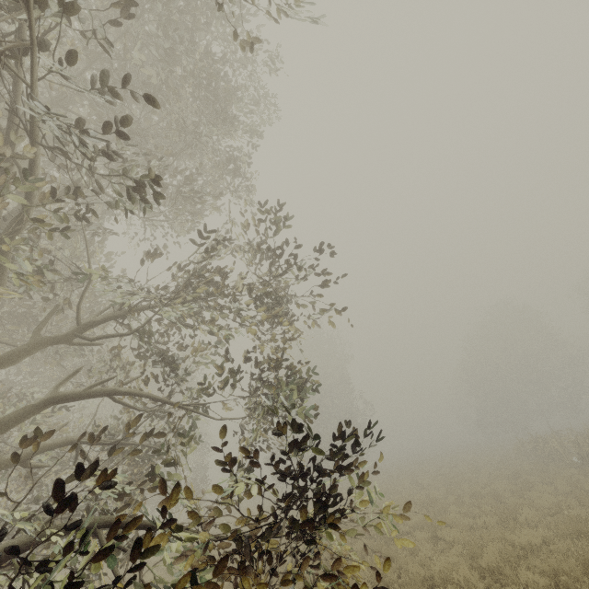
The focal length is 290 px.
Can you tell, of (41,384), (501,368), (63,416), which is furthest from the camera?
(501,368)

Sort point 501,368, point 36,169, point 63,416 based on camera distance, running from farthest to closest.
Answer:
point 501,368 → point 63,416 → point 36,169

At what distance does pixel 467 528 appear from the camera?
10250mm

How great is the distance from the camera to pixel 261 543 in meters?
4.43

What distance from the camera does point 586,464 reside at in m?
16.0

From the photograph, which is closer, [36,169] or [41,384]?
[36,169]

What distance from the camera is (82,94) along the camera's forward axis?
7.71 meters

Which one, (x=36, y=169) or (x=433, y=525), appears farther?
(x=433, y=525)

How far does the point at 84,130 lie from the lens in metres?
3.30

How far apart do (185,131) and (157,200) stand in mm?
5326

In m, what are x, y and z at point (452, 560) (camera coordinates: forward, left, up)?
(8.07, -4.33, -7.30)

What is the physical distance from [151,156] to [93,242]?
3212mm

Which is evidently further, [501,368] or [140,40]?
[501,368]

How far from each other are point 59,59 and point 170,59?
17.4 feet

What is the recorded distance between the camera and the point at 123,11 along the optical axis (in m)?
3.54

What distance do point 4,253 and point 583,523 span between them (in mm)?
15517

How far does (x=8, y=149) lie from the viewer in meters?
3.15

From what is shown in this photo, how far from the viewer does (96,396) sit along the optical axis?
16.6 feet

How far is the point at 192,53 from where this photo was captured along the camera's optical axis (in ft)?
23.9
